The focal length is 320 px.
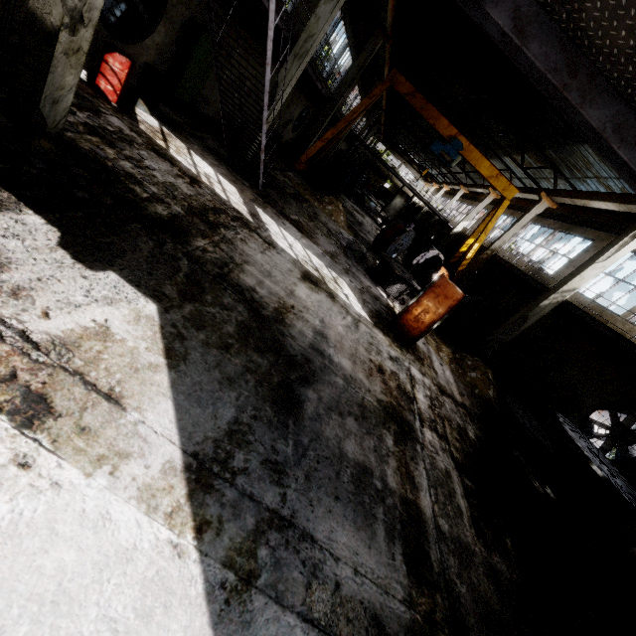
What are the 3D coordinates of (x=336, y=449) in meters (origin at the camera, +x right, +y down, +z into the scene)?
(0.24, 1.73, 4.17)

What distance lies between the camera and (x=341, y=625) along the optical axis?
8.82 feet

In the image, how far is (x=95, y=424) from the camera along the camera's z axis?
8.34 ft

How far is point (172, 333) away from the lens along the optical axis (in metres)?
3.74

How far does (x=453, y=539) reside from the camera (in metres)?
4.45

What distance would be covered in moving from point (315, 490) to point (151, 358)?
2.26 meters

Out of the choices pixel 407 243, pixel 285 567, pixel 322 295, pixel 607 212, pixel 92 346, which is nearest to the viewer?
pixel 285 567

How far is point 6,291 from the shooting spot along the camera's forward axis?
9.26 ft

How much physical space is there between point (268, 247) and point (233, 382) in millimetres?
4445

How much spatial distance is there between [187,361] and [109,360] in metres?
0.77

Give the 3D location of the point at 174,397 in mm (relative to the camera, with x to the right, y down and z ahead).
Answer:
(-1432, 788, 3172)

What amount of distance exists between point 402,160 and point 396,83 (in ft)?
169

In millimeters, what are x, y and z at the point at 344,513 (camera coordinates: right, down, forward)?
(292, 2167, 3529)

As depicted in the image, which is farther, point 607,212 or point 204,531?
point 607,212

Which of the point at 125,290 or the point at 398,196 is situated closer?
the point at 125,290

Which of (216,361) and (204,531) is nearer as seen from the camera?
(204,531)

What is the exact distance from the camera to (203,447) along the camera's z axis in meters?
3.00

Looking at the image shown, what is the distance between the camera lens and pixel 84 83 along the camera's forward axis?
725 centimetres

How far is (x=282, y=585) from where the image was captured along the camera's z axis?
103 inches

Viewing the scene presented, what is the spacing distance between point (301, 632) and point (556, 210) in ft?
89.9

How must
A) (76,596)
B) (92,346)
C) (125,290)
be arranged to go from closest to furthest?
1. (76,596)
2. (92,346)
3. (125,290)

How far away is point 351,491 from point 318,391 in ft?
4.76

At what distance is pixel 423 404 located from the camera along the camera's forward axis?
701 centimetres
